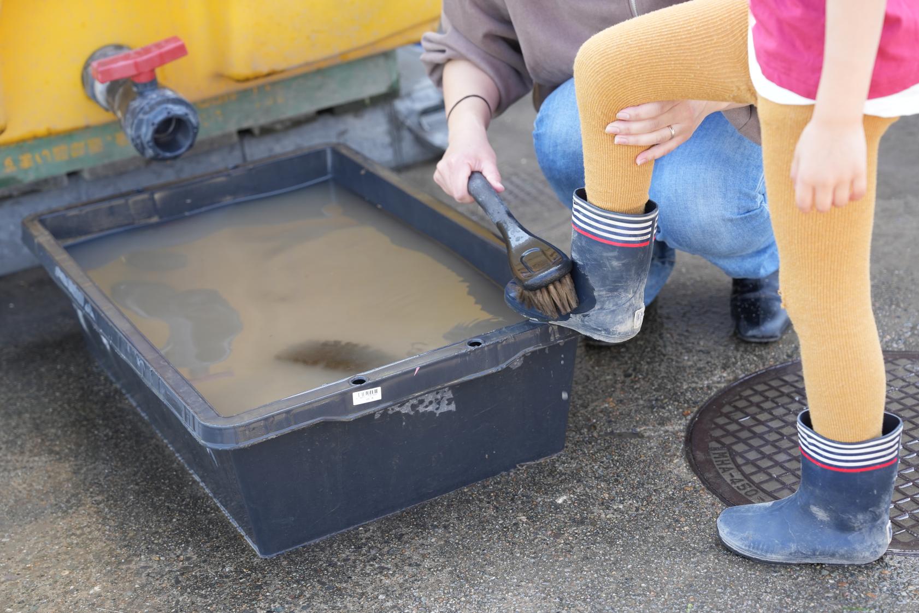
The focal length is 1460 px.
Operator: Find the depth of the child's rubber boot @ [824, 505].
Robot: ~1.61 meters
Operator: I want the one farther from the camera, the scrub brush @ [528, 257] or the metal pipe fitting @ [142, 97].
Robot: The metal pipe fitting
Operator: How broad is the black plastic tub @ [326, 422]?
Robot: ~0.48 meters
